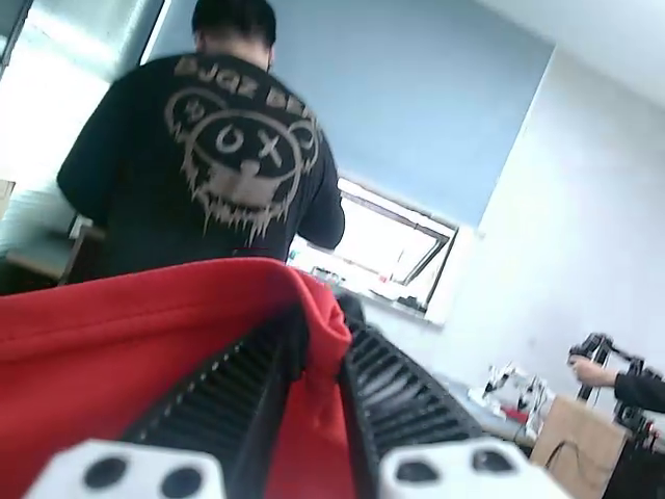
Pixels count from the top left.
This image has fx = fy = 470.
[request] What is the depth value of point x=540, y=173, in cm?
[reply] 272.2
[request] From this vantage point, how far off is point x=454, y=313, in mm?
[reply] 2696
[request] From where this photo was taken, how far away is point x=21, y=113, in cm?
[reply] 152.6
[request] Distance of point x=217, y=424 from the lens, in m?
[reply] 0.087
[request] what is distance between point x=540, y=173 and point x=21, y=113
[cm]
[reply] 249.7
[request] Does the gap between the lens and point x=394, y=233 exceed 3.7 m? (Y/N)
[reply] N
